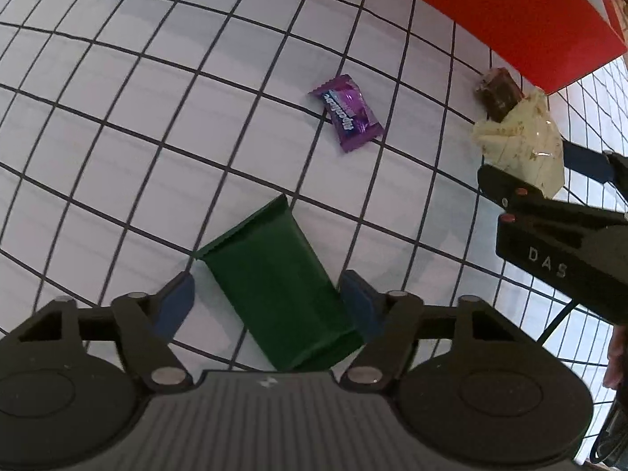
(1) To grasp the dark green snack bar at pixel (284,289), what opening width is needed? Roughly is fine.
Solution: around 5 centimetres
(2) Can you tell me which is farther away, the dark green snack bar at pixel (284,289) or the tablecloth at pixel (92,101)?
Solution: the tablecloth
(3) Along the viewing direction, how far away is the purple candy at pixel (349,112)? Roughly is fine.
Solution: around 17 centimetres
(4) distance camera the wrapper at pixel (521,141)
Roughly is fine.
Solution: around 15 centimetres
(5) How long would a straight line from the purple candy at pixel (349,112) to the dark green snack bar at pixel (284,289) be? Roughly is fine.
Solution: around 10 centimetres
